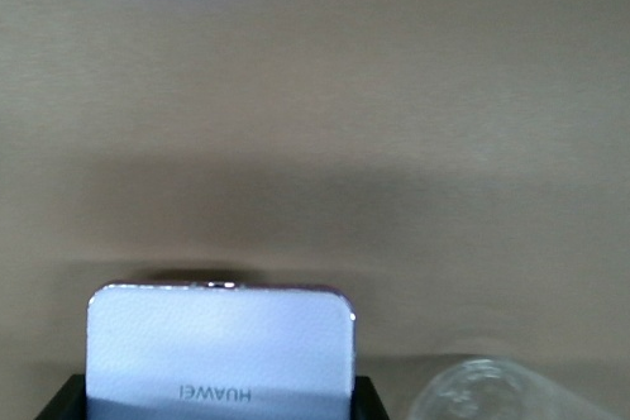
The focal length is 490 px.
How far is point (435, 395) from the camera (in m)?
0.20
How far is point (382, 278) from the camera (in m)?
0.18
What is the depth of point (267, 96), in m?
0.17
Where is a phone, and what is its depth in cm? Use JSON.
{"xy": [219, 383], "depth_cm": 13.7}
